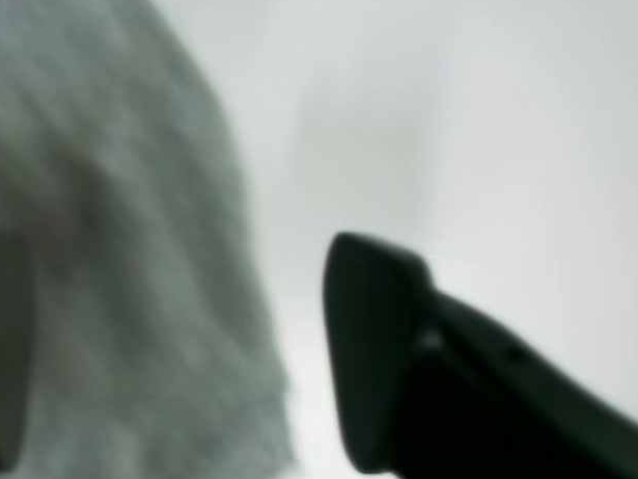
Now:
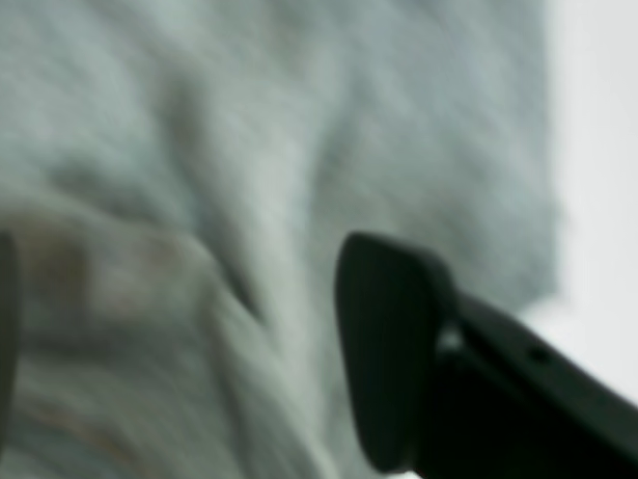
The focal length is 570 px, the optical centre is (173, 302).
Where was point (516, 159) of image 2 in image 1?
[251, 225]
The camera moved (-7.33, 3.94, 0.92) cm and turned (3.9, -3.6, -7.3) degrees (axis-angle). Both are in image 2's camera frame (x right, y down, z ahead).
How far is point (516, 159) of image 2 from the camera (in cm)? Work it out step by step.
Match in image 1: (251, 225)
Lens distortion: small
Without the rotation = (251, 225) rotated by (-3.9, 3.6, 7.3) degrees = (294, 276)
Shift in x = 294 - 516 = -222 px
Pixels from centre = 294 - 173 = 121 px
Depth = (focal length · move right - pixels from centre · move ahead) / shift = (570 · (-7.33) - 121 · 0.92) / (-222) = (-4178.1 - 111.32) / (-222) = -4289.42 / (-222) = 19.3 cm
